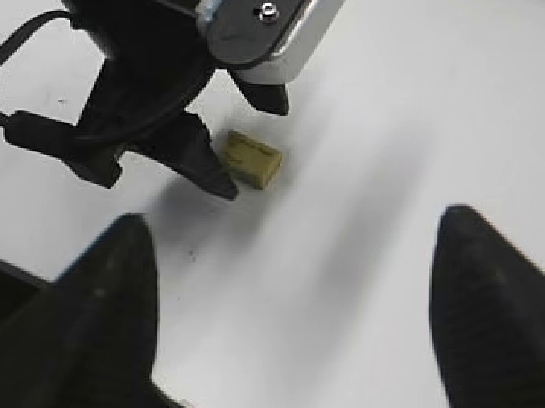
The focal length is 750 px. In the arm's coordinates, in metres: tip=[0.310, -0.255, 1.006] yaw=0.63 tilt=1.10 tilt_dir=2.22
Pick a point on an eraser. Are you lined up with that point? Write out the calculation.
Eraser: at (254, 159)
Spot straight below the gripper: below the image
Offset right in the image ≈ -0.022 m
Offset up in the image ≈ 0.166 m
Image right, in the arm's axes = (cos(yaw), sin(yaw)) = (cos(0.63), sin(0.63)) = (0.808, 0.589)
Image up, in the arm's axes = (-sin(yaw), cos(yaw)) = (-0.589, 0.808)
Move = offset right × image right + offset up × image up = -0.022 × (0.808, 0.589) + 0.166 × (-0.589, 0.808) = (-0.116, 0.121) m
Goal = tip + move = (0.310, -0.255) + (-0.116, 0.121) = (0.194, -0.134) m
Distance to move = √((-0.116)² + 0.121²) = 0.168 m
Lined up (within 0.02 m)? 0.168 ≥ 0.02, so no
